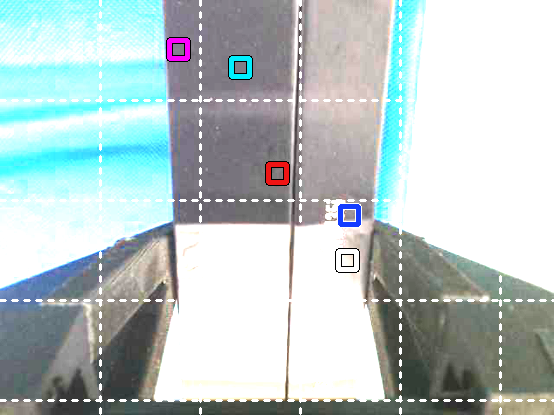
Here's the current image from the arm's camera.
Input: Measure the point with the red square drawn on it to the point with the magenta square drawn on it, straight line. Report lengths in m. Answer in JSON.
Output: {"answer_m": 0.036}
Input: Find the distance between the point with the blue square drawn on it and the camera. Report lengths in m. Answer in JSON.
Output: {"answer_m": 0.138}
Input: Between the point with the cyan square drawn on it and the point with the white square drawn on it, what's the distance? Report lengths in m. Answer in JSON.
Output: {"answer_m": 0.055}
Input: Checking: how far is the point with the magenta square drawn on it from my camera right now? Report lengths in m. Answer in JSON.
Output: {"answer_m": 0.123}
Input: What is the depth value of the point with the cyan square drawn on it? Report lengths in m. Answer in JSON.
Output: {"answer_m": 0.124}
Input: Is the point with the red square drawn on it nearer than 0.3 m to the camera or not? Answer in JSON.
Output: {"answer": true}
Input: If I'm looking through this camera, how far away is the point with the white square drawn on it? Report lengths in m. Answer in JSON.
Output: {"answer_m": 0.143}
